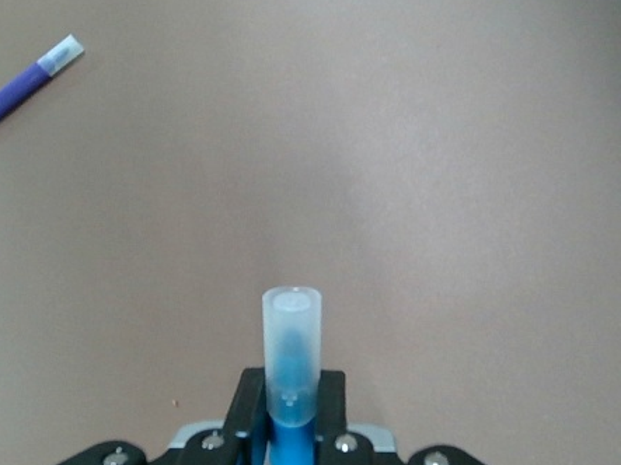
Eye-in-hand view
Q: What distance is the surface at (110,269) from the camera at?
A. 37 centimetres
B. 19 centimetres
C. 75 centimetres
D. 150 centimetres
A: A. 37 centimetres
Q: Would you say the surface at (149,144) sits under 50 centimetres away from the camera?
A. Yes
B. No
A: A. Yes
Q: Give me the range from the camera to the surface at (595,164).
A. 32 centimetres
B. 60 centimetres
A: A. 32 centimetres
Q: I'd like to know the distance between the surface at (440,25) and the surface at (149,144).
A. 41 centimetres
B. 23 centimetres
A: B. 23 centimetres
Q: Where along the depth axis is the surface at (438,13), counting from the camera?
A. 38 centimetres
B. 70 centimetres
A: A. 38 centimetres
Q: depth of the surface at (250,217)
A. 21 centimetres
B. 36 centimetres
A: B. 36 centimetres
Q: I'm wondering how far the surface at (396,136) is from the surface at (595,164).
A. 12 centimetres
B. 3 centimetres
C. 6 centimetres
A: A. 12 centimetres
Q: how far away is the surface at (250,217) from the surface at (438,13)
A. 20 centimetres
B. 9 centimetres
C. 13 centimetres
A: A. 20 centimetres
